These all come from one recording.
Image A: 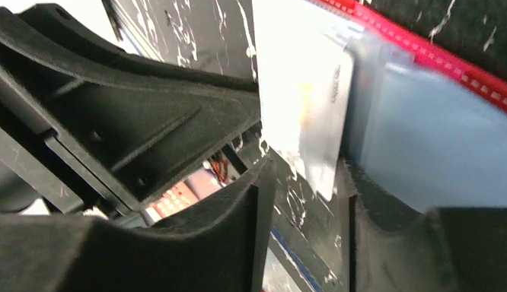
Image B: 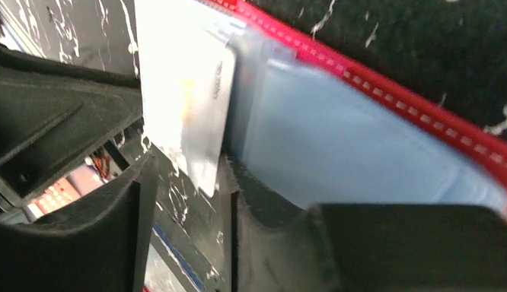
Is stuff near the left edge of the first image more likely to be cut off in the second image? Yes
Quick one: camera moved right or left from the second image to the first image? Left
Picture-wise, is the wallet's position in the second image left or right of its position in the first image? Left
